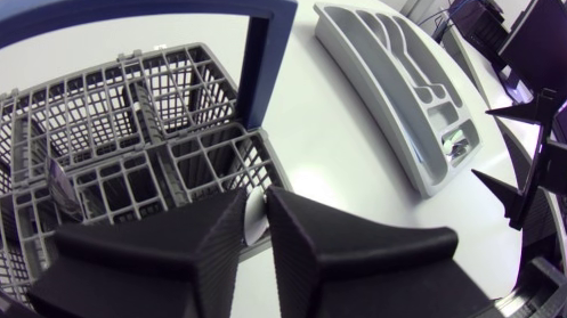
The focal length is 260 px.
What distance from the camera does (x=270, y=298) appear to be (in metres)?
0.223

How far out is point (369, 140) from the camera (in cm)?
35.4

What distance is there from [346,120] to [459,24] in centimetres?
108.3

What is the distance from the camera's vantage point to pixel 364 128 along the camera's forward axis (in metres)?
0.362

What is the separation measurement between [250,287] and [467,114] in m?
0.511

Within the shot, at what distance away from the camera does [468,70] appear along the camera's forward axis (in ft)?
2.648

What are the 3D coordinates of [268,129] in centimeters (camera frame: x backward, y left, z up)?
(-30.4, 1.7, 3.5)

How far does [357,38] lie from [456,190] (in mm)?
331

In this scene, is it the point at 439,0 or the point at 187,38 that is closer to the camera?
the point at 187,38

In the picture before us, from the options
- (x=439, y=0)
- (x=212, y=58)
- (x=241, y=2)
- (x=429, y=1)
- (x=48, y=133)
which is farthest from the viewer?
(x=439, y=0)

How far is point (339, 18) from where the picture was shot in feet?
1.393

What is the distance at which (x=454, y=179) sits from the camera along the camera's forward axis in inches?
15.51

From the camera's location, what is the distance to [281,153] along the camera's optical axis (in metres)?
0.295

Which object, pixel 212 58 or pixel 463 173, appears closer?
pixel 212 58

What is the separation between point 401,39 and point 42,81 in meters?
0.648

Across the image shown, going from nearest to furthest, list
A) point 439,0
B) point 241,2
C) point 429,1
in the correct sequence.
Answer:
point 241,2
point 429,1
point 439,0

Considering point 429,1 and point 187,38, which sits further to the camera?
point 429,1

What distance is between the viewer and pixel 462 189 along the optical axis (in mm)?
391

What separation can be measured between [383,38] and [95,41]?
1.673 feet

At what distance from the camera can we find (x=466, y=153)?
0.419 metres

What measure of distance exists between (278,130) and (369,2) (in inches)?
22.46

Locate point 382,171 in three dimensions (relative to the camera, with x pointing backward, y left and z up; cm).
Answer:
(-33.7, -13.6, -2.0)

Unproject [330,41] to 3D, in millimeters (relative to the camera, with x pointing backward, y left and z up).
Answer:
(-396, -82, 193)
